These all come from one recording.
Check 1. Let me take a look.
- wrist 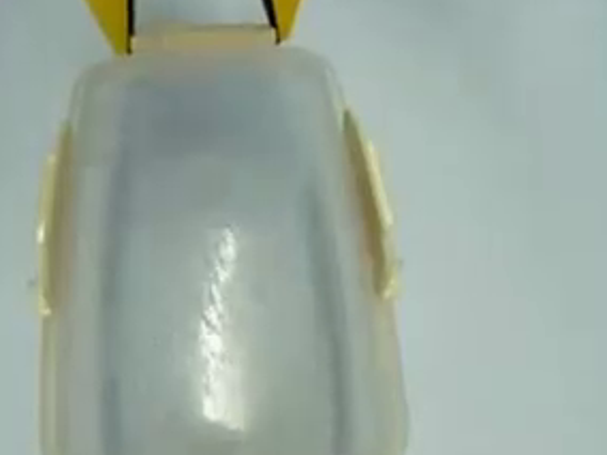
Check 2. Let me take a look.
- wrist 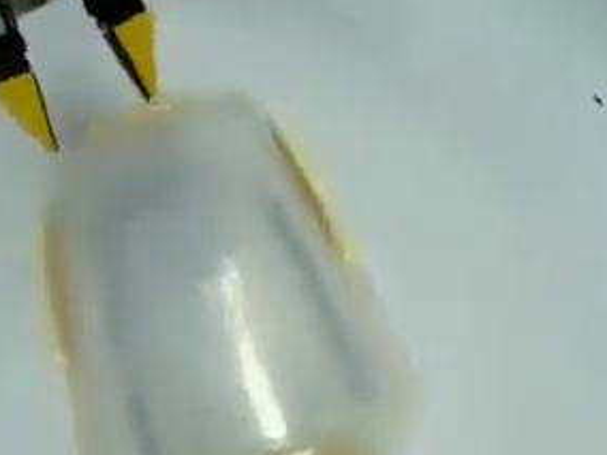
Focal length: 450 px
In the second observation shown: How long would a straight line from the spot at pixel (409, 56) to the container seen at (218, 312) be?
27.1cm.
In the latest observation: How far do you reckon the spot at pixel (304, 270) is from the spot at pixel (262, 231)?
3.5cm.
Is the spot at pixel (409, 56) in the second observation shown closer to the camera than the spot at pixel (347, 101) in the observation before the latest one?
No.
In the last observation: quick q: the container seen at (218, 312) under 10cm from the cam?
No.
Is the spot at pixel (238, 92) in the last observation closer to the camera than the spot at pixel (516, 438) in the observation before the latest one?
No.
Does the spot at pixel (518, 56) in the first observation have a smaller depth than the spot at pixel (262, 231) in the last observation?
No.
